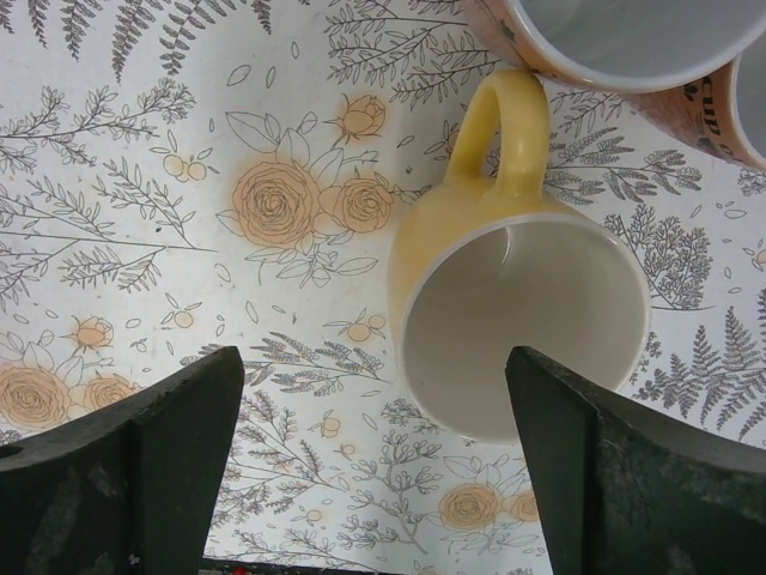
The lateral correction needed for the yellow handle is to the right.
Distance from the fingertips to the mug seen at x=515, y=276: 0.128 metres.
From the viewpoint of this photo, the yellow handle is 0.144 metres away.
